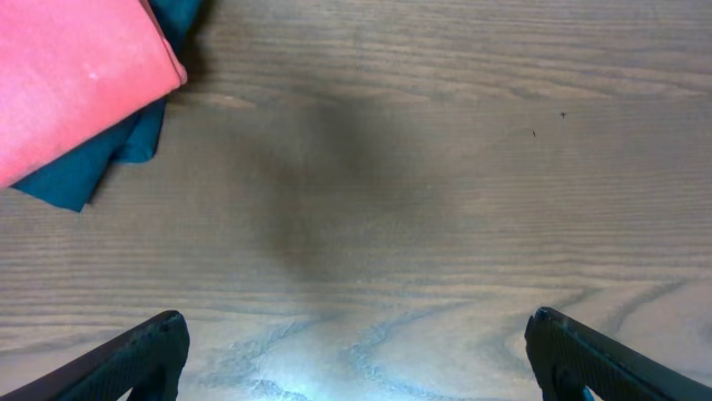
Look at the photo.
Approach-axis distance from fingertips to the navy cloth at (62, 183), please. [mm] 160
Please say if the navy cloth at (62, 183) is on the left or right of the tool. left
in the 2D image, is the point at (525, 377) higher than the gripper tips no
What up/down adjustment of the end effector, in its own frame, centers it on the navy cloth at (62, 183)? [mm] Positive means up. -27
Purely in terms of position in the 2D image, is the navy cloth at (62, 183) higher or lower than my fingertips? higher
